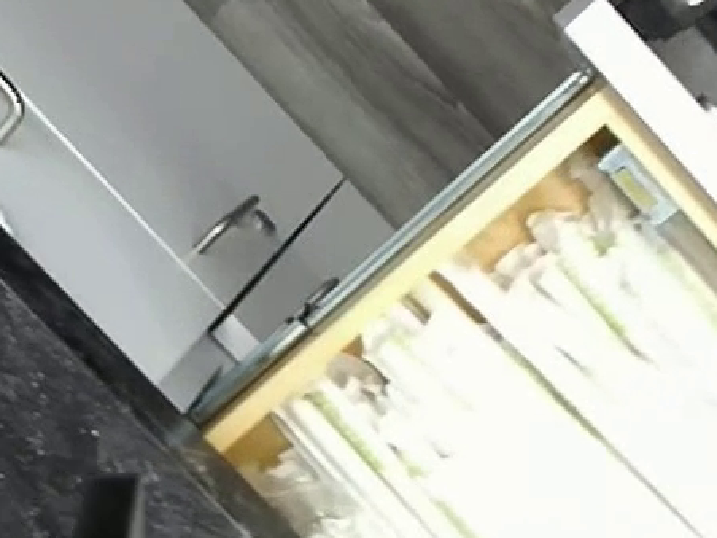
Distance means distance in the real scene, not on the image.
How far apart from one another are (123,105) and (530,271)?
14.07 inches

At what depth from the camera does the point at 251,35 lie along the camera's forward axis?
129.8 cm

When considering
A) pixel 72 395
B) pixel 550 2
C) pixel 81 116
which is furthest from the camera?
pixel 550 2

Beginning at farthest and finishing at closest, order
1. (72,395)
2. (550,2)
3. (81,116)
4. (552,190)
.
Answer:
(550,2) > (81,116) > (552,190) > (72,395)

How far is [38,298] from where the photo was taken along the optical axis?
50.5 centimetres

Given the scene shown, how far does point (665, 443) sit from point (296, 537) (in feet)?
0.65

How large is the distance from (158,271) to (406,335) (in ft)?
0.53

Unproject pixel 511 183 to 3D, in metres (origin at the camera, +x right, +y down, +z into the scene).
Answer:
(0.068, -0.037, 0.544)

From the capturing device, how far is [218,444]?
578mm

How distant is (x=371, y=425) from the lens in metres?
0.61

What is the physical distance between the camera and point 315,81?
130.3 centimetres

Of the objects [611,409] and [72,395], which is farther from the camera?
[611,409]

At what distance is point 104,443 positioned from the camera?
507mm

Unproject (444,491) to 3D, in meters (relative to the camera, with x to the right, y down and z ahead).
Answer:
(0.045, 0.118, 0.616)

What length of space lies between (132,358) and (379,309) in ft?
0.41

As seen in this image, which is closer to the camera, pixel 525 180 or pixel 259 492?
pixel 525 180

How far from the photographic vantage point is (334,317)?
1.876 feet

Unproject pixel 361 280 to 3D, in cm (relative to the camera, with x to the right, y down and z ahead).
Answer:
(0.1, 0.6, 58.5)

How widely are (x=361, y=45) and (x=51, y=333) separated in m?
0.85

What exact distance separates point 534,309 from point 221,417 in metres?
0.17

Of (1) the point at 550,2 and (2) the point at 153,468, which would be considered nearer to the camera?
(2) the point at 153,468

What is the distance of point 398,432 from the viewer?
61.5 cm

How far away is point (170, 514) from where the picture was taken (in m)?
0.51
